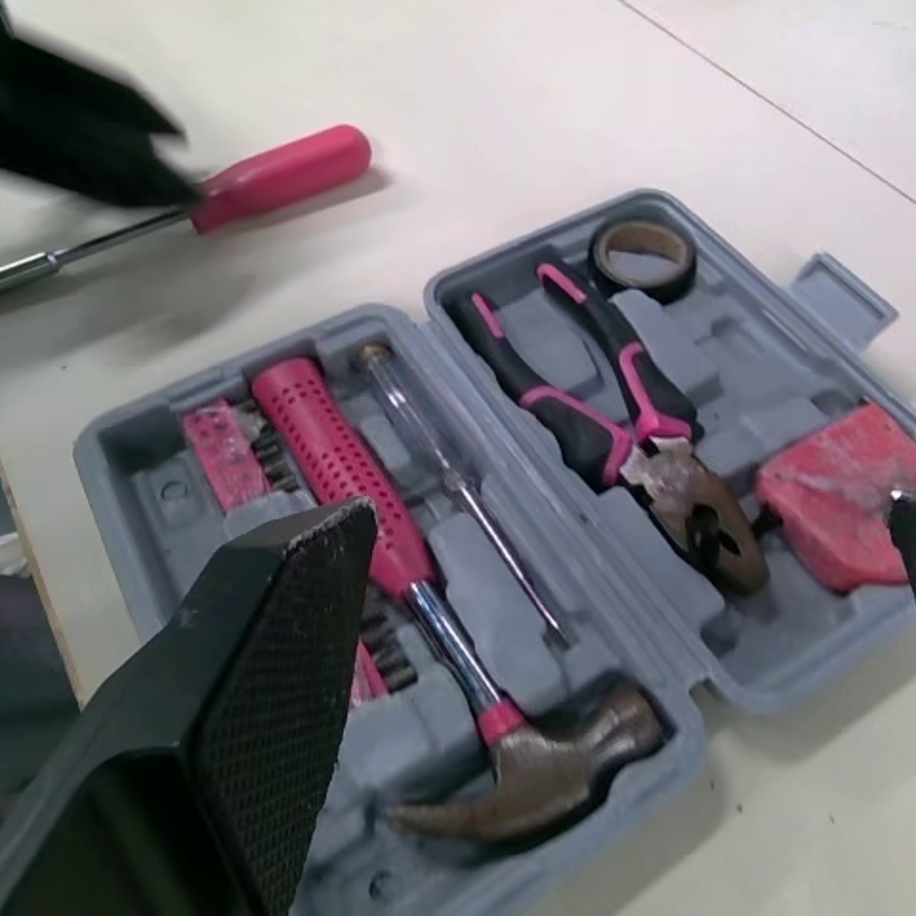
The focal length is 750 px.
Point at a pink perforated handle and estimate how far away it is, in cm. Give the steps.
Position in the image: (340, 466)
Edges: (315, 496), (377, 458)
Apparent size = √((377 - 315)² + (496 - 458)²) = 73 px
Real size ≈ 2.3 cm
Depth = focal length · real size / apparent size = 750 · 2.3 / 73 = 23.6 cm
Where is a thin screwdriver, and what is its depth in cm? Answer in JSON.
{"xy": [373, 357], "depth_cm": 27.5}
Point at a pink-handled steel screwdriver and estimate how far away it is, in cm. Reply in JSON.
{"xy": [289, 172], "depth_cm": 33.0}
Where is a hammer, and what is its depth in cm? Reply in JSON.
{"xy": [552, 777], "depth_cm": 19.4}
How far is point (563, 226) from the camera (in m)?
0.306
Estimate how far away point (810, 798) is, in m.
0.202
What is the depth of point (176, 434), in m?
0.260
